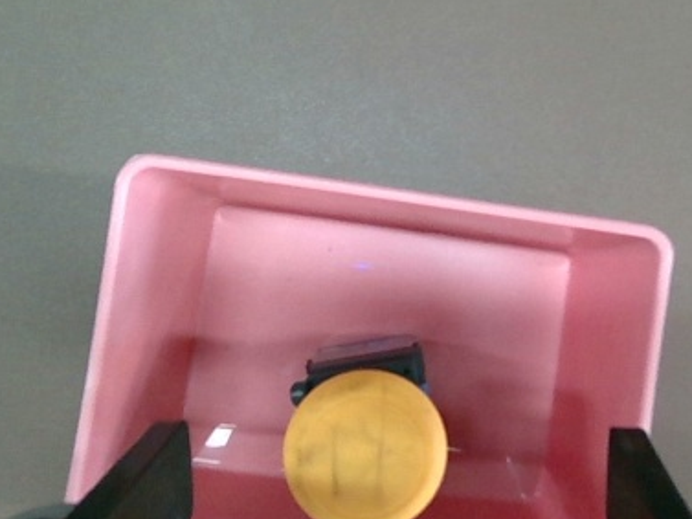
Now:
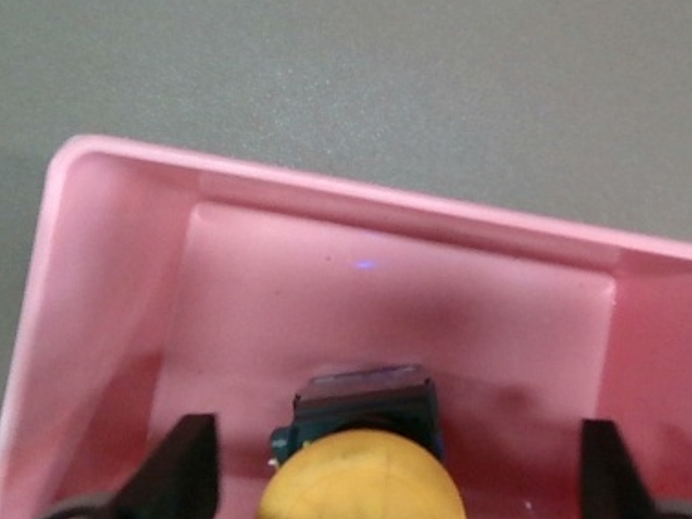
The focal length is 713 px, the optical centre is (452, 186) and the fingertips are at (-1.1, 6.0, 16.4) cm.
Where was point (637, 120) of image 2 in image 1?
[584, 123]
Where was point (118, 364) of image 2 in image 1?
[163, 343]
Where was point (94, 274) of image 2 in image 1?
[148, 267]
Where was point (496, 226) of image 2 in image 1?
[469, 214]
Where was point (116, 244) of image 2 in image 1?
[163, 244]
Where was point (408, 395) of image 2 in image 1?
[399, 354]
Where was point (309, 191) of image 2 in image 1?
[314, 192]
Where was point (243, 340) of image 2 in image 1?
[261, 319]
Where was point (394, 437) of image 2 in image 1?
[388, 374]
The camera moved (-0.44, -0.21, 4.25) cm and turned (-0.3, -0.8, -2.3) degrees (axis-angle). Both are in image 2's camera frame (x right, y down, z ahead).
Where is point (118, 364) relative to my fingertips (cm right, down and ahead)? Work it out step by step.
Match in image 1: (163, 343)
Lens distortion: small
Corrected for the turn = (163, 343) rotated by (0.3, 0.8, 2.3) degrees = (169, 327)
Disparity in x = 169 − 118 = 51 px
Pixels from centre = 169 − 452 = -283 px
Depth = (focal length × move right − pixels from centre × move ahead) / disparity = (713 × (-0.44) − (-283) × 4.25) / 51 = (-313.72 − (-1202.75)) / 51 = 889.03 / 51 = 17.4 cm
Right of the camera = (x − centre x) × depth / focal length = (118 − 452) × 17.4 / 713 = -8.2 cm
Down from the camera = (y − centre y) × depth / focal length = (364 − 186) × 17.4 / 713 = 4.3 cm
Offset = (right, down, depth) − fingertips = (-8.2, 4.3, 17.4) − (-1.1, 6.0, 16.4) = (-7.1, -1.7, 1.0) cm
Is that point where the fingertips would close? no
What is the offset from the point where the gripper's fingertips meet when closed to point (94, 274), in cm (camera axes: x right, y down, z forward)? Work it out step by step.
Match in image 1: (148, 267)
Lens distortion: small
Corrected for the turn = (148, 267) rotated by (0.3, 0.8, 2.3) degrees = (157, 251)
Disparity in x = 157 − 94 = 63 px
Pixels from centre = 157 − 452 = -295 px
Depth = (focal length × move right − pixels from centre × move ahead) / disparity = (713 × (-0.44) − (-295) × 4.25) / 63 = (-313.72 − (-1253.75)) / 63 = 940.03 / 63 = 14.9 cm
Right of the camera = (x − centre x) × depth / focal length = (94 − 452) × 14.9 / 713 = -7.5 cm
Down from the camera = (y − centre y) × depth / focal length = (274 − 186) × 14.9 / 713 = 1.8 cm
Offset = (right, down, depth) − fingertips = (-7.5, 1.8, 14.9) − (-1.1, 6.0, 16.4) = (-6.4, -4.2, -1.5) cm
Is that point where the fingertips would close? no
